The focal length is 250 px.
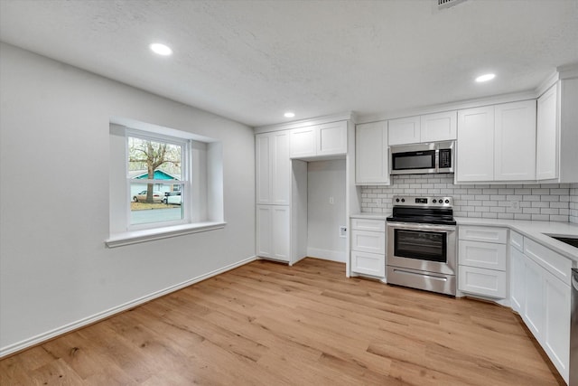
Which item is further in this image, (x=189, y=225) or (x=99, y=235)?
(x=189, y=225)

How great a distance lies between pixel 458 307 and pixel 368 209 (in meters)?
1.81

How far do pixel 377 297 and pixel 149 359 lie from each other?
96.0 inches

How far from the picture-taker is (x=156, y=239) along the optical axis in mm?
3039

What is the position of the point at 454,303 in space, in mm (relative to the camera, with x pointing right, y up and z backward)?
(1935, -1286, -2877)

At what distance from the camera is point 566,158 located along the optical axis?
240 cm

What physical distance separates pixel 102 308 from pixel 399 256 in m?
3.51

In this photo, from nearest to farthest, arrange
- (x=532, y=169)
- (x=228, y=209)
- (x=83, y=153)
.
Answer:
1. (x=83, y=153)
2. (x=532, y=169)
3. (x=228, y=209)

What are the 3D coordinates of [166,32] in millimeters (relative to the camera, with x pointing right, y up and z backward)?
(-891, 1170, -1794)

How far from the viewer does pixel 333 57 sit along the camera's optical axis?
215 centimetres

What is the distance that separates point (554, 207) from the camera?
9.73 feet

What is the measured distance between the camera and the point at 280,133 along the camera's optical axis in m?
4.32

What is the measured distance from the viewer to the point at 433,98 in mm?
3096

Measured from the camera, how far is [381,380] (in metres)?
1.71

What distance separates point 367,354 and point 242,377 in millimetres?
987

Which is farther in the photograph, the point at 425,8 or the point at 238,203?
the point at 238,203

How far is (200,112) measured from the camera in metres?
3.57

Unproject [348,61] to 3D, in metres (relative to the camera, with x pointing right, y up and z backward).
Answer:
(0.53, 1.18, -2.21)

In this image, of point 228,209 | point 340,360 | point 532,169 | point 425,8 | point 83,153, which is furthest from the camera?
point 228,209

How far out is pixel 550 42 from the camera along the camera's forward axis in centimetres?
191

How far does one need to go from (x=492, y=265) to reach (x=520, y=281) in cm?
42

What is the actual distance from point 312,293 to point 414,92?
2.74m

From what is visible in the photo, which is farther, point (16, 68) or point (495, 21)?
point (16, 68)
